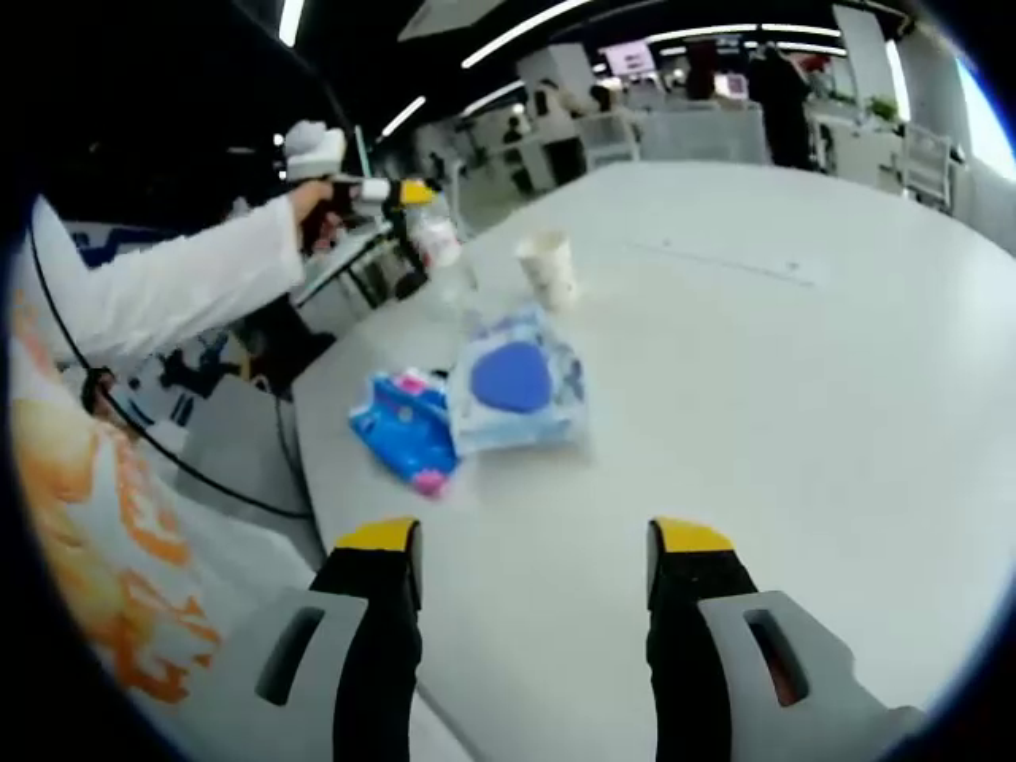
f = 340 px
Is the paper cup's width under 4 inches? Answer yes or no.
Yes.
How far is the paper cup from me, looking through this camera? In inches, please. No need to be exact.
15 inches.
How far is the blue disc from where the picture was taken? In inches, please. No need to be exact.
12 inches.
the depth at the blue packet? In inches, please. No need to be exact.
12 inches.
